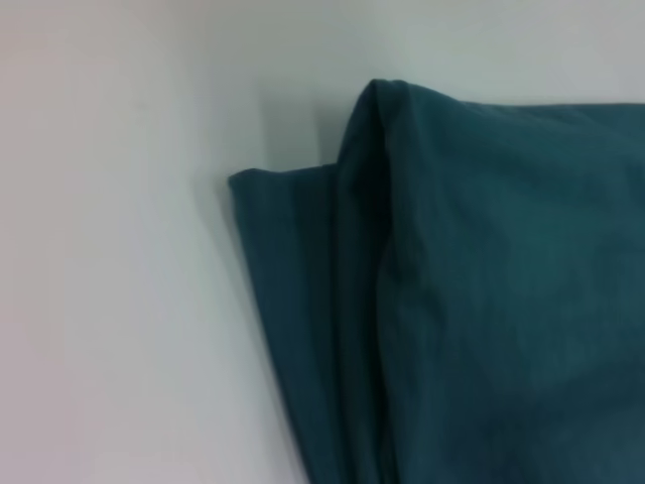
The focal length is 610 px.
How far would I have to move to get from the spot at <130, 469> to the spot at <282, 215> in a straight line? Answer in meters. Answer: I'd say 0.110 meters.
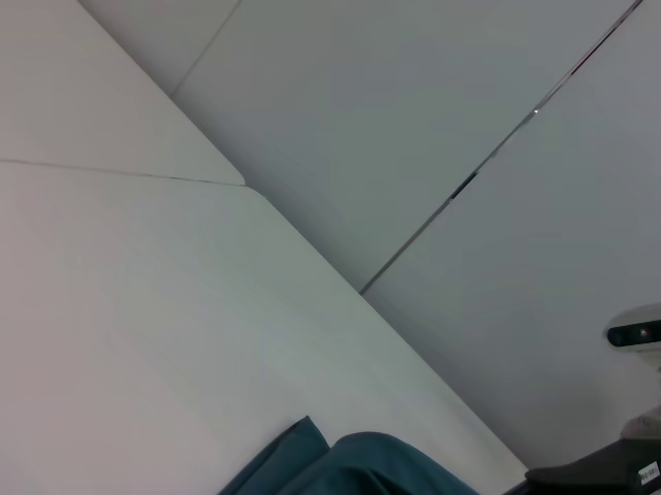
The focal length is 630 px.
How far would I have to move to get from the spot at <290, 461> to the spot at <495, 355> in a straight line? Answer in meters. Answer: I'd say 0.447 meters.
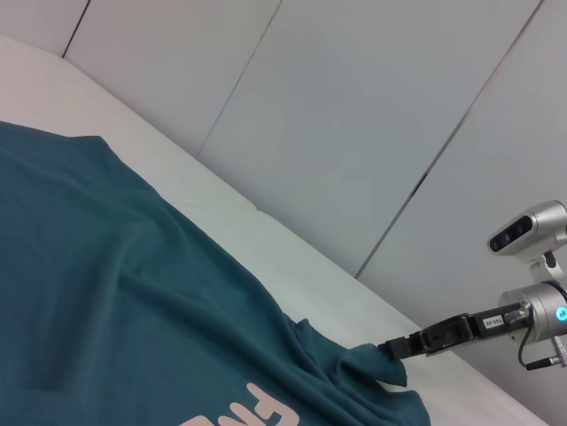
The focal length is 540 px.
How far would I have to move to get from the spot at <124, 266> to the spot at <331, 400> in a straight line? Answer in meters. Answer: I'd say 0.205 meters.
